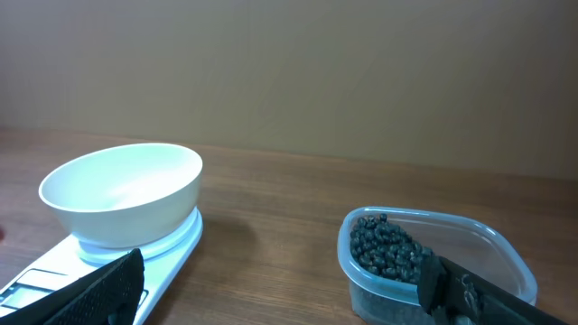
(1) Is the scale at <75, 257> located left or right of the gripper in the camera view?
Solution: Left
(2) Along the horizontal axis, does the gripper sit right of the bowl at <119, 194>? Reply YES or NO.
Solution: YES
(3) To be placed on the scale at <75, 257>, does the bowl at <119, 194> have to go down or up in the frame?
Solution: Down
